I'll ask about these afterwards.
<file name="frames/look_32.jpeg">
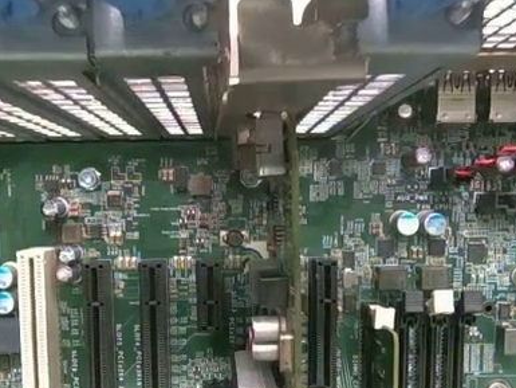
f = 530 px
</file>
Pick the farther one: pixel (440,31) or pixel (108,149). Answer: pixel (108,149)
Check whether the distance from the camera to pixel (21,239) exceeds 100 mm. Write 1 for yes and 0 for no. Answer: 1
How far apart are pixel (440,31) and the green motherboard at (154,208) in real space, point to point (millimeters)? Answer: 128 mm
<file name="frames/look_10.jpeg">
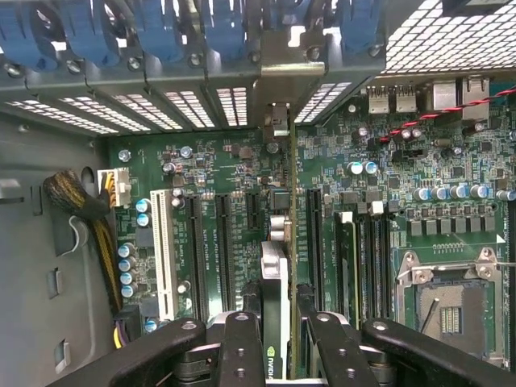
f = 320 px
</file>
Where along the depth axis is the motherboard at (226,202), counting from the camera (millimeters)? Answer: 214 mm
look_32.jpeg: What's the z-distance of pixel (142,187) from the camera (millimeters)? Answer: 192 mm
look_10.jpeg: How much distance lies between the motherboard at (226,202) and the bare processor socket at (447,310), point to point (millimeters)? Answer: 175 mm
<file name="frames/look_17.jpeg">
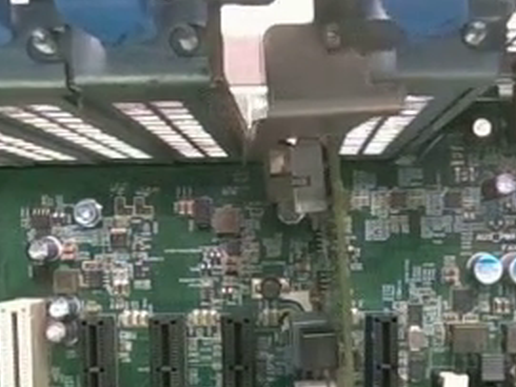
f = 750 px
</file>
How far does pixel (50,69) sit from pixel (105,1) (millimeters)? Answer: 17 mm
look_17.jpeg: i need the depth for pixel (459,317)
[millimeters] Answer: 213 mm
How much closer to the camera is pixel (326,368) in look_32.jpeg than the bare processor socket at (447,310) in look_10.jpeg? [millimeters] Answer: 36 mm
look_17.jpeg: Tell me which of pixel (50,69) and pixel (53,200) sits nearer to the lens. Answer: pixel (50,69)
